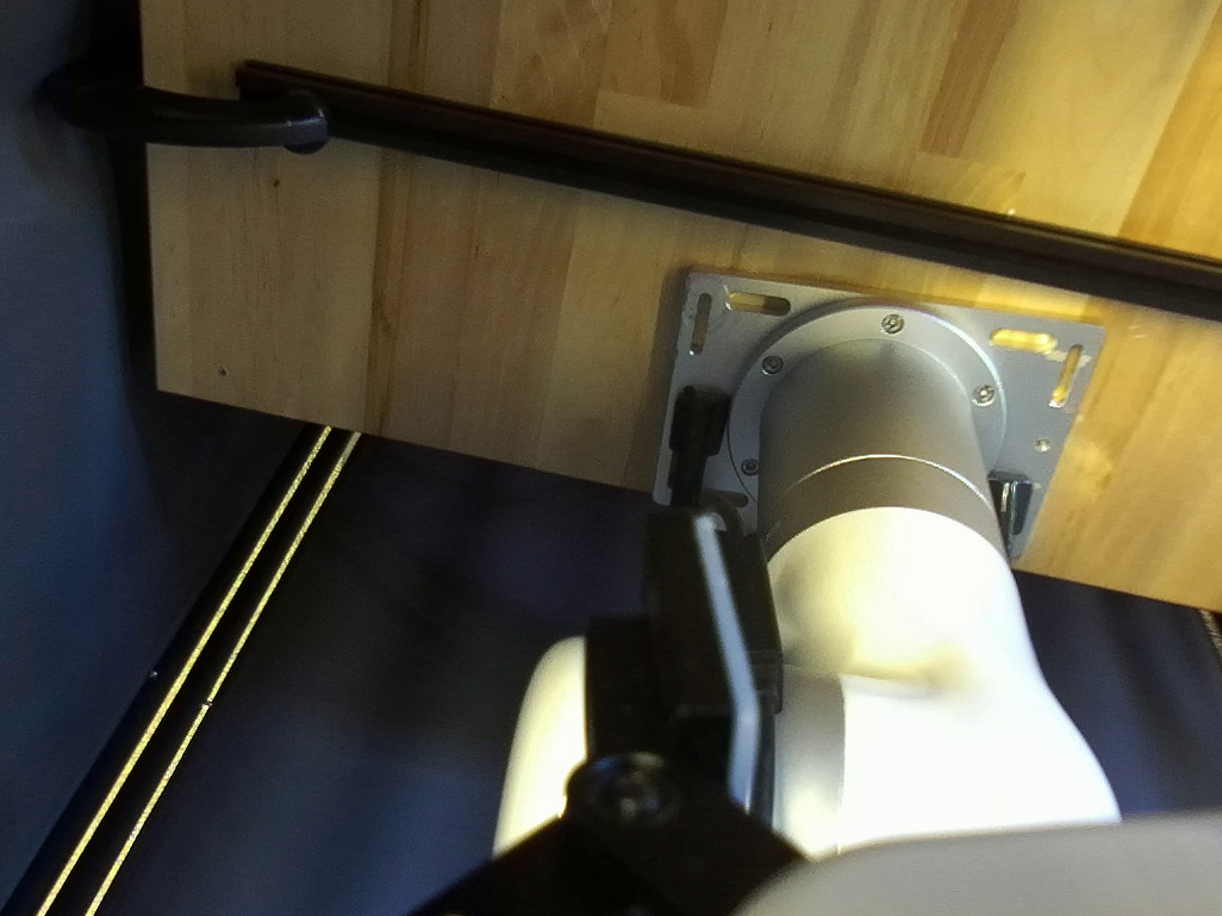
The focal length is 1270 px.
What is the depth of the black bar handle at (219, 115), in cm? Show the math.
Physical size ≈ 12.0 cm
Opposite edges: (41, 90), (331, 132)
Apparent size = sqrt((331 - 41)^2 + (132 - 90)^2) = 293 px
Depth = focal length * physical size / apparent size = 1270 * 12.0 / 293 = 52.0 cm
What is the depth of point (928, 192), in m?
0.528
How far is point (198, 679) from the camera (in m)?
0.826
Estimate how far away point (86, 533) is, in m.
0.652
